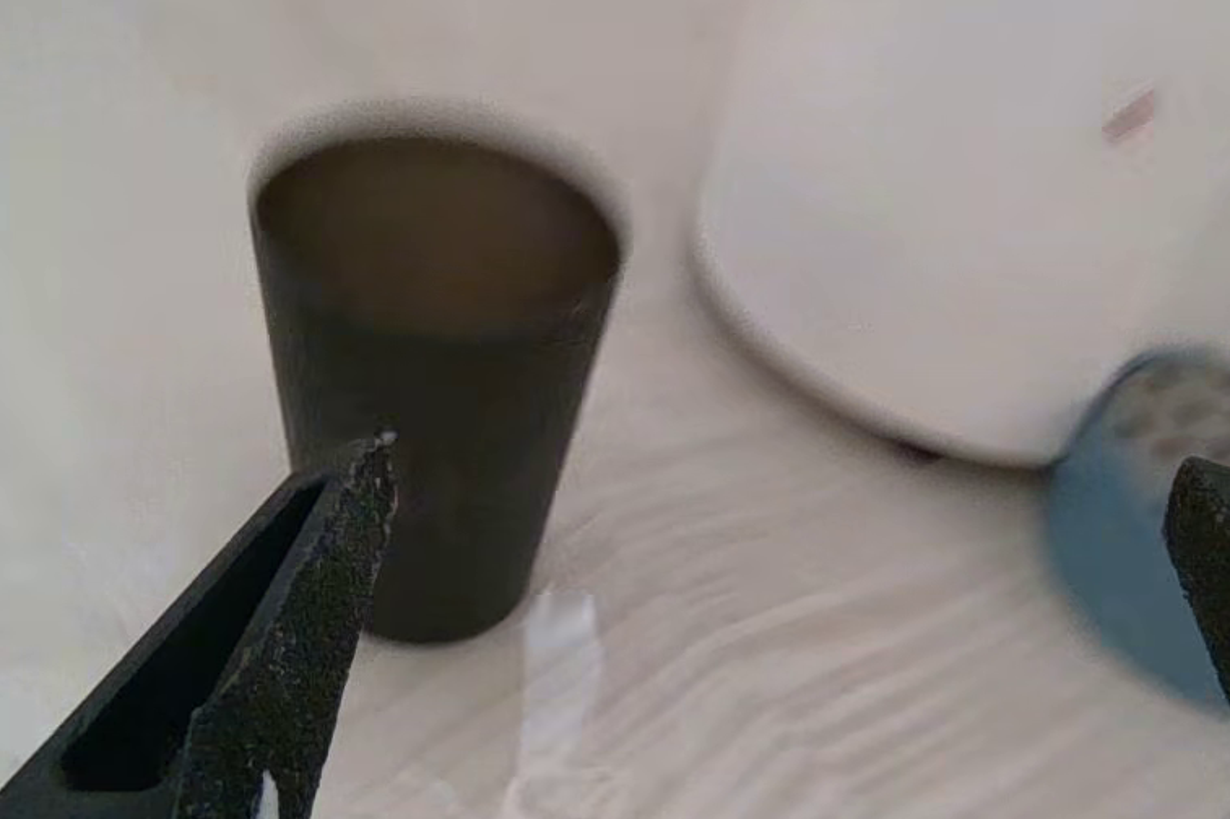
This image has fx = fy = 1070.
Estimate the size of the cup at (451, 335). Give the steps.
Physical size ≈ 12.5 cm
Edge pixels: (419, 135), (497, 621)
Size in the image = √((497 − 419)² + (621 − 135)²) = 492 px
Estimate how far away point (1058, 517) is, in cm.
36.2
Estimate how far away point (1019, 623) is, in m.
0.348
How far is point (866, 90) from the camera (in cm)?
31.4
